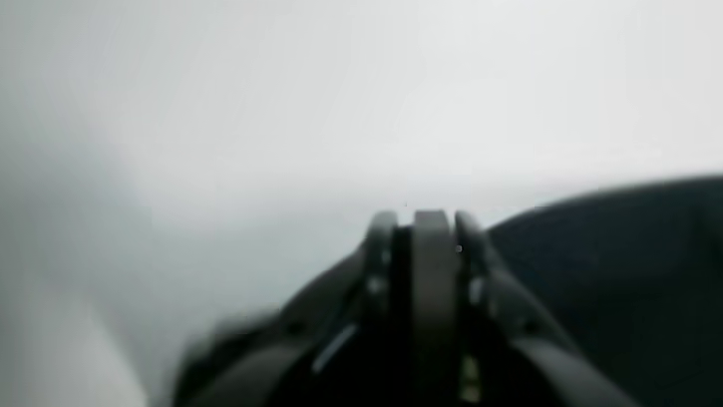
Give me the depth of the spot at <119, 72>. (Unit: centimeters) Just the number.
22.0
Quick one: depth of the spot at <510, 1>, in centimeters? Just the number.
24.7
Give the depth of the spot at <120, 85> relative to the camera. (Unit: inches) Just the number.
8.6
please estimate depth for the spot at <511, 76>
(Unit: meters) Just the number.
0.236
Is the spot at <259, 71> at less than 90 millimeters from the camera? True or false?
False
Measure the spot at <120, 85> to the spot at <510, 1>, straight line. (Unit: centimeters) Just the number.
16.6
